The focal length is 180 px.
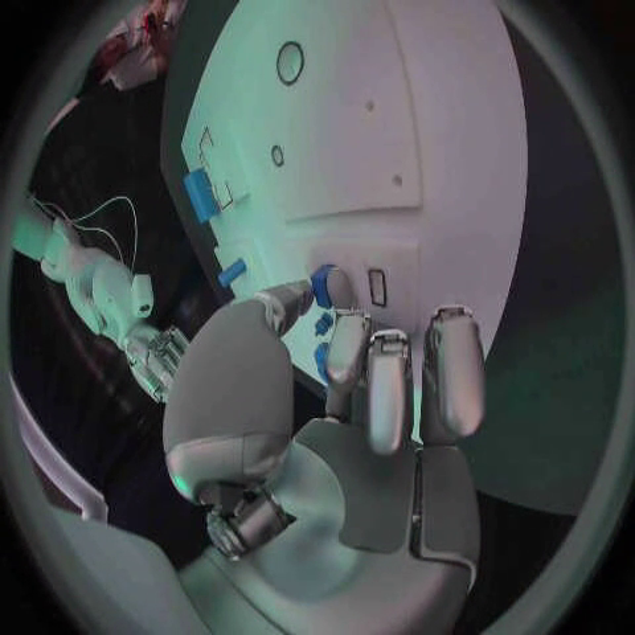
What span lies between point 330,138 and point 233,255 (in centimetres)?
21.1

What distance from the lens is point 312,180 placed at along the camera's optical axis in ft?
0.332

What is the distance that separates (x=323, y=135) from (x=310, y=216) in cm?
4.7

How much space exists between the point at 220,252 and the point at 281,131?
22.8 centimetres

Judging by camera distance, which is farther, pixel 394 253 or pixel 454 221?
pixel 394 253

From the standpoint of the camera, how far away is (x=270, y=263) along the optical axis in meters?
0.190

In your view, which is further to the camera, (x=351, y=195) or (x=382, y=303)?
(x=382, y=303)

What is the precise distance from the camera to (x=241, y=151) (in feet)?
0.417

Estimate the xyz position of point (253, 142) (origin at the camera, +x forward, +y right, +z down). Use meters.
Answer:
(0.113, -0.055, -0.114)

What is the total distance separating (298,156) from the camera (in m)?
0.098

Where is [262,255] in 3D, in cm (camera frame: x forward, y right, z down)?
(19.3, -6.6, -5.6)

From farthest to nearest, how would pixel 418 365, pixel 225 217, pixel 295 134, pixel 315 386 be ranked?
pixel 315 386
pixel 225 217
pixel 418 365
pixel 295 134

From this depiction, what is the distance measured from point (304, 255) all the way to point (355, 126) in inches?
3.58

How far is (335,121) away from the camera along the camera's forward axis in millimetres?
73

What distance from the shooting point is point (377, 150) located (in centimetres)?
7.0

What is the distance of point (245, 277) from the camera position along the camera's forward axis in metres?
0.244

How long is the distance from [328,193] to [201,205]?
0.643ft

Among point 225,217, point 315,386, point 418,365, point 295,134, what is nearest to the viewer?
point 295,134

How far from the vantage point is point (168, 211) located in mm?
368

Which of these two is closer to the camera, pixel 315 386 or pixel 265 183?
pixel 265 183

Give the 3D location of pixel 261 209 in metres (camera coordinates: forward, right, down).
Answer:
(0.154, -0.057, -0.082)

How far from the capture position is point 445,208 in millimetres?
69
